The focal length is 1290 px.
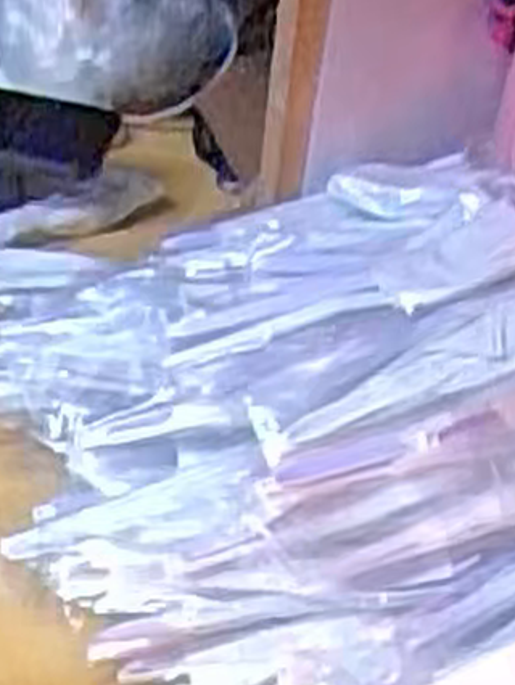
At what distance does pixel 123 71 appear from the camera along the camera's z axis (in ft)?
2.744

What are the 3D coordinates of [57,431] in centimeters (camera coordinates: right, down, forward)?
(-8.7, 3.9, 55.5)

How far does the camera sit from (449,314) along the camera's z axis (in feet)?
1.731

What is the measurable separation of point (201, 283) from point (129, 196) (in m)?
0.201

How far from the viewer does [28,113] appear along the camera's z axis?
76.5 centimetres

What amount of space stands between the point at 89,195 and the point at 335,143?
0.147 m

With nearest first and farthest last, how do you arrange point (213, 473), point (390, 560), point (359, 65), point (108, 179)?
point (390, 560) < point (213, 473) < point (359, 65) < point (108, 179)

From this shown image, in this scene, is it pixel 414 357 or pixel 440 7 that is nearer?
pixel 414 357

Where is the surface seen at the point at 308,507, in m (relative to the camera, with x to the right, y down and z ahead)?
(0.018, 0.060, 0.471)

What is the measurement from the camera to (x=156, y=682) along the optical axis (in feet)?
1.575

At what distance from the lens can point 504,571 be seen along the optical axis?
45.9 centimetres

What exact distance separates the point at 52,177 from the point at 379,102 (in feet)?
0.608

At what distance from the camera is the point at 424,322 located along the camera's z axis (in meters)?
0.528

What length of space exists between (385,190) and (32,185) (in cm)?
21.9

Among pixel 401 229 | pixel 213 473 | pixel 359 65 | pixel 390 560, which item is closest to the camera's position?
pixel 390 560

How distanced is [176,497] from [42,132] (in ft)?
1.014

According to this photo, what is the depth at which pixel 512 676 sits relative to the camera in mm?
426

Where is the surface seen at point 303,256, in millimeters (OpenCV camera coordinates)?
(20, -37, 576)

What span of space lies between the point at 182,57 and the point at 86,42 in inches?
2.48

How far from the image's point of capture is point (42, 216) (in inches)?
28.75

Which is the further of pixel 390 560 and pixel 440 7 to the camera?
pixel 440 7

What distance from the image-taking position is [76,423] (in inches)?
21.71

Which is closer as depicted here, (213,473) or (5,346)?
(213,473)
